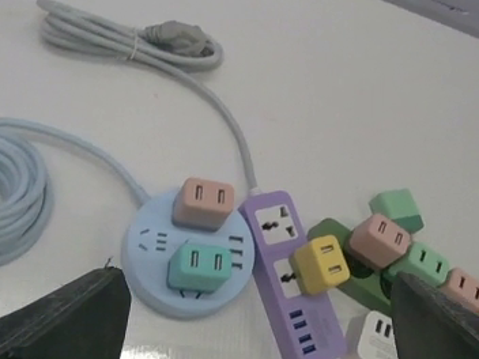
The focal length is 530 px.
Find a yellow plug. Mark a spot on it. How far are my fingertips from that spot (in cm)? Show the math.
Where the fingertips would meet: pixel (256, 278), depth ≈ 15.0 cm
Yellow plug: pixel (319, 265), depth ≈ 42.7 cm
Forward = object depth − fingertip depth = 42.7 − 15.0 = 27.7 cm
Right of the fingertips ≈ 4.2 cm
Down from the fingertips ≈ 2.0 cm
Distance = √(forward² + right² + down²) = √(27.7² + 4.2² + 2.0²) = 28.1 cm
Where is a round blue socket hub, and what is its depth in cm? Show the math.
Location: (153, 238)
Edges: (126, 237), (248, 279)
Size in pixels = √((248 − 126)² + (279 − 237)²) = 129 px
Physical size ≈ 10.6 cm
Distance from the camera = focal length × physical size ÷ size in pixels = 530 × 10.6 ÷ 129 = 43.6 cm
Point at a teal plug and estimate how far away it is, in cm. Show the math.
Location: (199, 265)
Edges: (168, 264), (231, 271)
Size in pixels = √((231 − 168)² + (271 − 264)²) = 63 px
Physical size ≈ 4.8 cm
Distance from the camera = focal length × physical size ÷ size in pixels = 530 × 4.8 ÷ 63 = 40.4 cm
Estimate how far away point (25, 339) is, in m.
0.092
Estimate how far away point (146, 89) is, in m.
0.515
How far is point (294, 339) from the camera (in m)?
0.446
